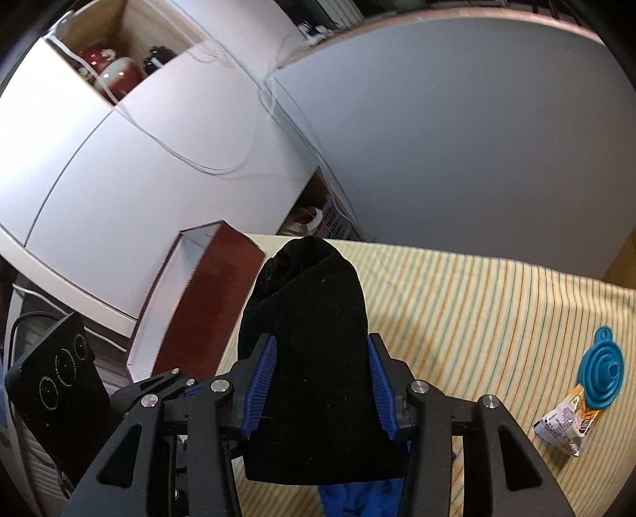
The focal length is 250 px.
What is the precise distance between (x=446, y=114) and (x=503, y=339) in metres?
0.43

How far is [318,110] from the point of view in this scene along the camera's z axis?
0.50m

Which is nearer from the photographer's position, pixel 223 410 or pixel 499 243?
pixel 223 410

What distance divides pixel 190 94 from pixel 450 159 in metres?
0.59

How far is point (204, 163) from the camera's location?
44.2cm

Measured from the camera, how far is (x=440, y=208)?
23.95 inches

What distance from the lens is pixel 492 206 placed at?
1.599ft

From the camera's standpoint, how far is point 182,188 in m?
0.42

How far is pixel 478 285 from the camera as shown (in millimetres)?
193

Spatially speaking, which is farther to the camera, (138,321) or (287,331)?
(138,321)

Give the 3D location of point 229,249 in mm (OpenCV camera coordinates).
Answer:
(-130, -36, 343)

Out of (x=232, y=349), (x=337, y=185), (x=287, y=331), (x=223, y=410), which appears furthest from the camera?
(x=337, y=185)

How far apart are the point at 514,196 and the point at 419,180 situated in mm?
253

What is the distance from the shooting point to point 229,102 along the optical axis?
43.5cm

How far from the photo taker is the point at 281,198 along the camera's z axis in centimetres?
61.7

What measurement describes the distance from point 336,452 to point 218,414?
6.2 cm

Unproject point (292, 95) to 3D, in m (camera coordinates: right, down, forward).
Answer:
(-0.065, -0.444, 0.488)

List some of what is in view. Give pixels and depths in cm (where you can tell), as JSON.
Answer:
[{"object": "blue cloth", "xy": [357, 497]}, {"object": "snack packet", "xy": [569, 425]}, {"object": "pouch", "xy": [309, 337], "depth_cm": 12.0}, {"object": "red open box", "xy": [206, 302], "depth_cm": 31.9}, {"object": "blue funnel", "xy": [602, 368]}]
